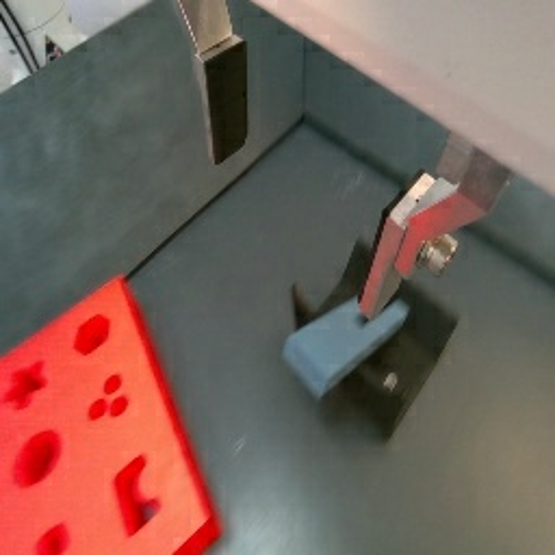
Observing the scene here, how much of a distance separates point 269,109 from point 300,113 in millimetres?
55

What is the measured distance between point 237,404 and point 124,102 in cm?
32.1

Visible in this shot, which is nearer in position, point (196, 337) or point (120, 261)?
point (196, 337)

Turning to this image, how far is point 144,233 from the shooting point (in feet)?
1.477

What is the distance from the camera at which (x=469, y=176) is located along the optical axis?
86 millimetres

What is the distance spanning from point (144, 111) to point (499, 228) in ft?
1.484

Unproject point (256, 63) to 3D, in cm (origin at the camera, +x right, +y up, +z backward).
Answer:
(-2.1, 24.4, -50.9)

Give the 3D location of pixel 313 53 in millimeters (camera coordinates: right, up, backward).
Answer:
(67, 269, -534)

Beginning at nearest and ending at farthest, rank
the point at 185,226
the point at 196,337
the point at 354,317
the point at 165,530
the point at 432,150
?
the point at 165,530
the point at 354,317
the point at 196,337
the point at 432,150
the point at 185,226

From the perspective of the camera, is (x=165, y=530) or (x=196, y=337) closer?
(x=165, y=530)

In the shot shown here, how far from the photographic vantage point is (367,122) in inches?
19.00

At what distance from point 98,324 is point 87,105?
0.688ft

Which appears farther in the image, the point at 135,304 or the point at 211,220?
the point at 211,220

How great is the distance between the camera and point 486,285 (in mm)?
375

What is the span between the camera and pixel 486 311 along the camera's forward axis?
36.0 cm

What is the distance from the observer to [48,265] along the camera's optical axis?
15.99 inches

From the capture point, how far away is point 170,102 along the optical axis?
45.8cm

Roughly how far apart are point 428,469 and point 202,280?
0.953 ft

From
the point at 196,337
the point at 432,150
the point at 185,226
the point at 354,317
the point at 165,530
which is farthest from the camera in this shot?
the point at 185,226

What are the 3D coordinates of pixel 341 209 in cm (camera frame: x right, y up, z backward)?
(9.4, 7.1, -45.5)

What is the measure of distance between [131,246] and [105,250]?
0.031 m

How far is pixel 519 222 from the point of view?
0.378m

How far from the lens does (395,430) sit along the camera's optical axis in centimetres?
31.7
